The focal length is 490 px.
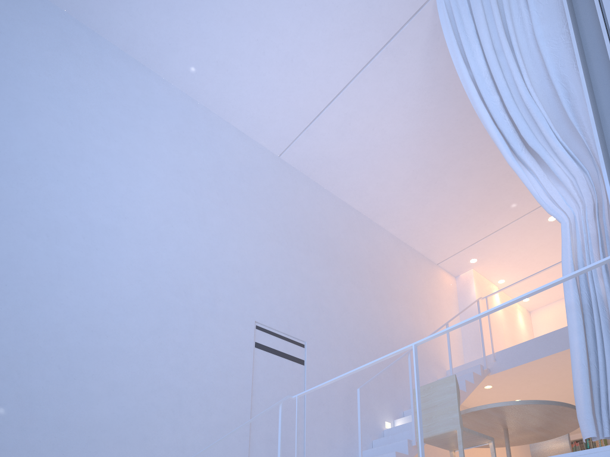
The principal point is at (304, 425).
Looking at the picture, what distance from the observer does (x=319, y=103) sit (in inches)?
113

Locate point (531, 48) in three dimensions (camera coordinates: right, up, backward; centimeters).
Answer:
(85, 141, -184)

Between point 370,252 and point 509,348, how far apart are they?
1241 mm

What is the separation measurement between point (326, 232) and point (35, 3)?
189 centimetres

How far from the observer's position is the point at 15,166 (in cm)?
207

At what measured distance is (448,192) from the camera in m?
3.49

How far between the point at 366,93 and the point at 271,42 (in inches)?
23.2

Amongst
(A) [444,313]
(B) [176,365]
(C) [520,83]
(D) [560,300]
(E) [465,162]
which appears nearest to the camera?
(C) [520,83]

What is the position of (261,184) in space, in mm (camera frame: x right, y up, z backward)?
(-271, 1493, -3038)

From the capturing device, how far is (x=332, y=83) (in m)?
2.74

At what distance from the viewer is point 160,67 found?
2.67 meters

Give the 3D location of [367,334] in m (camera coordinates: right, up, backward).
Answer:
(0.43, 0.63, -3.38)

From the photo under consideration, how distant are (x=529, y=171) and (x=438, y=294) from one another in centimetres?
248

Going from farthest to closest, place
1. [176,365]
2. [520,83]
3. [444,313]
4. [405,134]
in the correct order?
[444,313] → [405,134] → [176,365] → [520,83]

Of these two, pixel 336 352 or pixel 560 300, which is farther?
pixel 560 300

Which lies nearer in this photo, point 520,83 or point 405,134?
point 520,83

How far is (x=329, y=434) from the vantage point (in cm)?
291

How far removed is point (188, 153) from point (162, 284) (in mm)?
874

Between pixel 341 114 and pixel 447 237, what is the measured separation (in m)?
1.41

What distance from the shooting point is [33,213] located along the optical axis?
81.6 inches

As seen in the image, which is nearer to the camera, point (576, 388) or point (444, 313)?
point (576, 388)

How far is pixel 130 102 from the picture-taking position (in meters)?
2.54

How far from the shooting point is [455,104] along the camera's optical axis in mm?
2854
